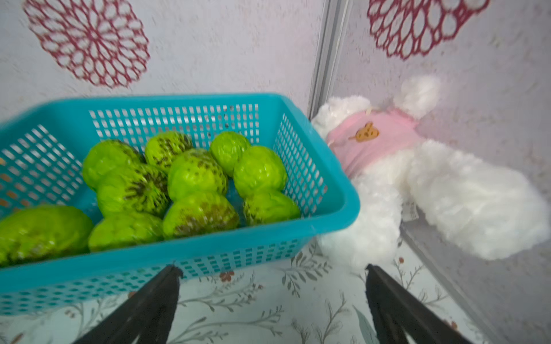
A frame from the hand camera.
Question: What forward advance puts the fingertips level with the teal basket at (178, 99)? In metres, please. Roughly is fine.
Answer: 0.26

Question: According to the camera on the gripper, do we move up or down to point at the teal basket?
Answer: up

Question: How much approach distance remains between the fingertips and the custard apples? In metres, please. Roughly is fine.
Answer: 0.14

Question: Left or right: where is the teal basket relative to the jaws?
Answer: left

Question: How far off are the gripper fingertips from the plush toy? In metres, please. Roughly is fine.
Answer: 0.17

